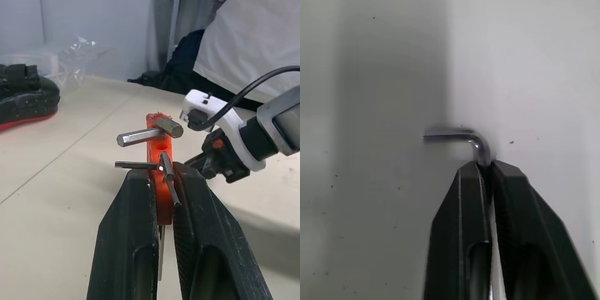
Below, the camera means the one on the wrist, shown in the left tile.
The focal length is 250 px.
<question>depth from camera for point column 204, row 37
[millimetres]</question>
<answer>775 mm</answer>
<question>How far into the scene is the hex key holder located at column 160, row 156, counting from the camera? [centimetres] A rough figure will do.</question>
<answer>10 cm</answer>
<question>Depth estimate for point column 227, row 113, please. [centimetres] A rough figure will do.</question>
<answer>27 cm</answer>
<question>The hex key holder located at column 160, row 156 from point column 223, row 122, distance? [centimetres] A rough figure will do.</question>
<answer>19 cm</answer>
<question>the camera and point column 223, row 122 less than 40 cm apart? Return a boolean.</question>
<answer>true</answer>
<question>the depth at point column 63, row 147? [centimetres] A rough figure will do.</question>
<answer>40 cm</answer>
